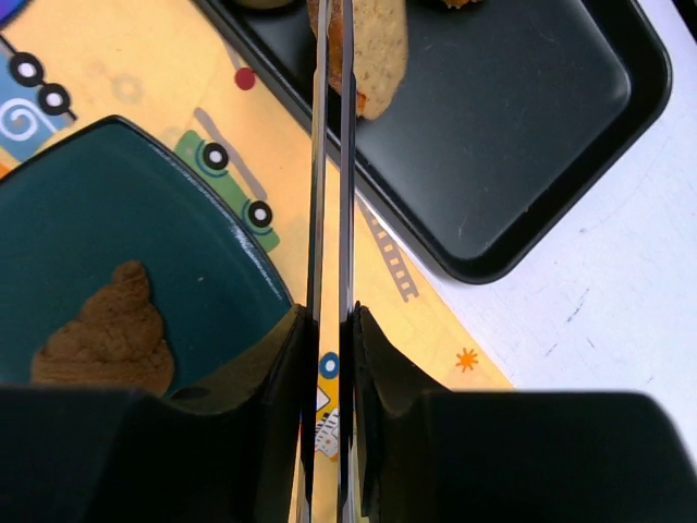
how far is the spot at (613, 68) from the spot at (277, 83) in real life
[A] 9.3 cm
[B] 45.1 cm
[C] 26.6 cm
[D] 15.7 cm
[C]
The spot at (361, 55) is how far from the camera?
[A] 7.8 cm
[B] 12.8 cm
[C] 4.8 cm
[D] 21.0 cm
[D]
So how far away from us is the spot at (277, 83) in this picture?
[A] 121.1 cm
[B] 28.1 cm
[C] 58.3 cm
[B]
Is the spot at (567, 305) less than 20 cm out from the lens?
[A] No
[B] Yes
[A]
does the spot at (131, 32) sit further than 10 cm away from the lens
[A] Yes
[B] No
[A]
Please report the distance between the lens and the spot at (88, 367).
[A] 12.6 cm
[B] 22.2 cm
[B]
